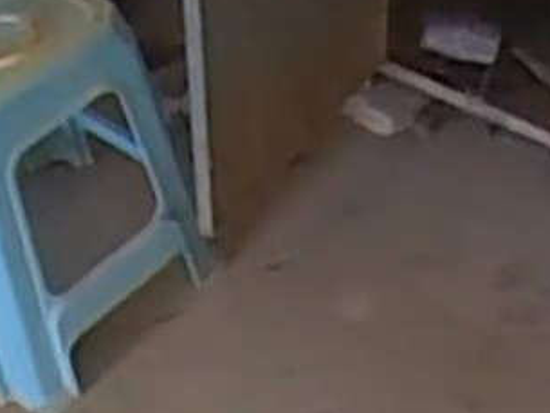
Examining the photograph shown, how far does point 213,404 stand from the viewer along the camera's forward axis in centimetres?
189.1

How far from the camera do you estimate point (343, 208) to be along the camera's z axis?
6.919 feet

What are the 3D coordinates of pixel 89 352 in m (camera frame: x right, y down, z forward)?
(-0.253, 0.200, 1.930)

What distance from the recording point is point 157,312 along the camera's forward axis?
1.969m

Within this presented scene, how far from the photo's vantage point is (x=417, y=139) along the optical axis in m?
2.176

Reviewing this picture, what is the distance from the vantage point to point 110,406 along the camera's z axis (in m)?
1.890

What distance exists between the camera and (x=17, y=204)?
1706 millimetres

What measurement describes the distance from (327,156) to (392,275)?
0.706 ft

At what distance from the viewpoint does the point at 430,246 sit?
2.079m

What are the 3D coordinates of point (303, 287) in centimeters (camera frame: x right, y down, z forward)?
(4.2, 11.8, 201.8)

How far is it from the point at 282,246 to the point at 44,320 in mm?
405

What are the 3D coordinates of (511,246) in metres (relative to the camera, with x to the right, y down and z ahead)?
(0.353, 0.059, 2.062)

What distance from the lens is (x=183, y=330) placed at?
6.438ft

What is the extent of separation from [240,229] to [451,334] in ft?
1.105

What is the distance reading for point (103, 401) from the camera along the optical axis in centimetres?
189.2

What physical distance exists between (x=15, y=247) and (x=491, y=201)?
746 mm

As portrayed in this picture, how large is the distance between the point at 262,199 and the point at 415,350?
31.3cm
